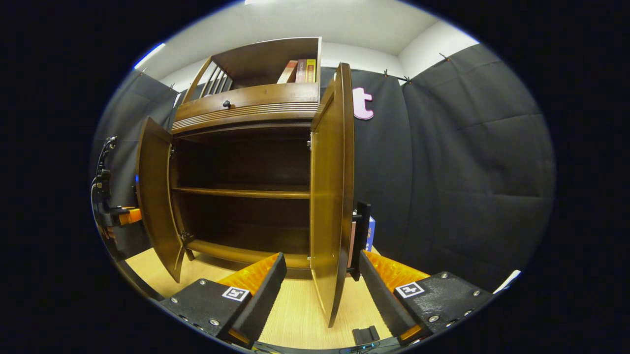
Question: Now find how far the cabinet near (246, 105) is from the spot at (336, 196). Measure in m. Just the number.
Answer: 0.443

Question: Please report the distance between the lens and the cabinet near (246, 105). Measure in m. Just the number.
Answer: 0.408

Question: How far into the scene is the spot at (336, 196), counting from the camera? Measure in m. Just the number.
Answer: 0.170

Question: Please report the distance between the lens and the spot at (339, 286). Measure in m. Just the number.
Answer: 0.155

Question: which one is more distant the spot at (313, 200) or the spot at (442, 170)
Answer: spot at (442, 170)

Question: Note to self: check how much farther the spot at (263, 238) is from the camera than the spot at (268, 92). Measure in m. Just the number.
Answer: 0.268

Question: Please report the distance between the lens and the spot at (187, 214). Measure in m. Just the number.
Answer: 0.524

